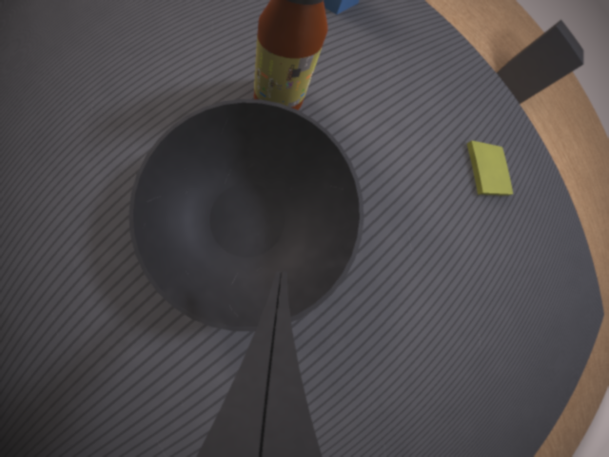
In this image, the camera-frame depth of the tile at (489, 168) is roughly 258mm.
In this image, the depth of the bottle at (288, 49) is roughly 142mm.
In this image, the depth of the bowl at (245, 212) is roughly 205mm.
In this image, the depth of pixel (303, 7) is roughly 116mm.
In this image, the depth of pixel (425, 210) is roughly 241mm.
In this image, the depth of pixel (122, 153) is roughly 195mm.
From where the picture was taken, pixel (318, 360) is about 204mm away.
